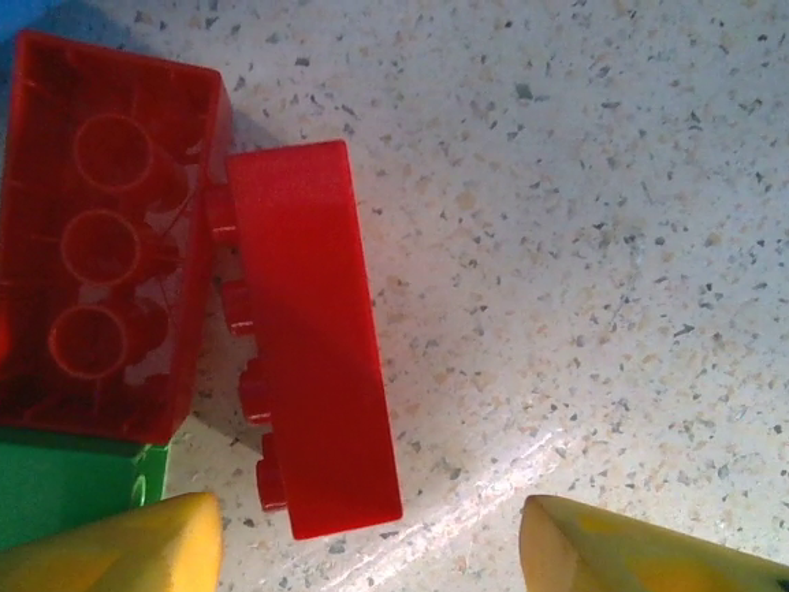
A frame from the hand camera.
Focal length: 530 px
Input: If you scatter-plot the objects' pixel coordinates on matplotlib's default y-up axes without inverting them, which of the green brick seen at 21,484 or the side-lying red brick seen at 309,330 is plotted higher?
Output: the green brick
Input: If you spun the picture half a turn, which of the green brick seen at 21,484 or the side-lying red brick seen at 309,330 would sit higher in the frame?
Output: the green brick
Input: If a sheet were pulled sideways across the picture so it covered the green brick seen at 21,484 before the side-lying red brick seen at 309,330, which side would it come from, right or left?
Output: left
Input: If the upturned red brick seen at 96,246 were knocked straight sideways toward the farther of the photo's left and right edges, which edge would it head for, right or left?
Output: right
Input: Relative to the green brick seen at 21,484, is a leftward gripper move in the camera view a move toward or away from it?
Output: toward
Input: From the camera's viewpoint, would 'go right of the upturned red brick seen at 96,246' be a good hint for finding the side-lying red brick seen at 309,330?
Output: yes
